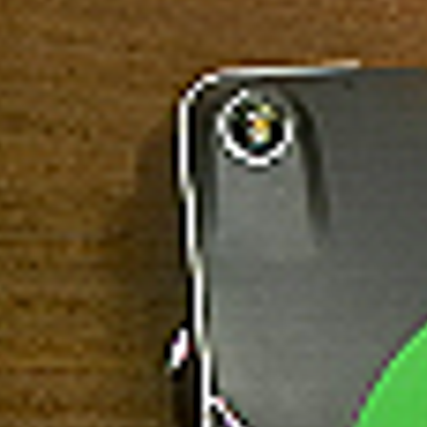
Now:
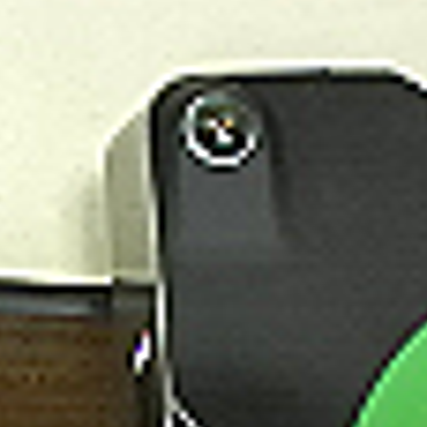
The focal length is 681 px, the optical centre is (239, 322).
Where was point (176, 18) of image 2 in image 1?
out of view
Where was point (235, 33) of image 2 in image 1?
out of view
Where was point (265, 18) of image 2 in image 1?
out of view
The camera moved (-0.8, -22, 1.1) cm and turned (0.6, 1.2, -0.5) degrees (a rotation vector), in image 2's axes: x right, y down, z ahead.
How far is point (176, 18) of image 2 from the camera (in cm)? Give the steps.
Match in image 1: out of view, so can't triangulate
Depth ≈ 82.8 cm
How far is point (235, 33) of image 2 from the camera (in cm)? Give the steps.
Match in image 1: out of view, so can't triangulate
Depth ≈ 84.4 cm
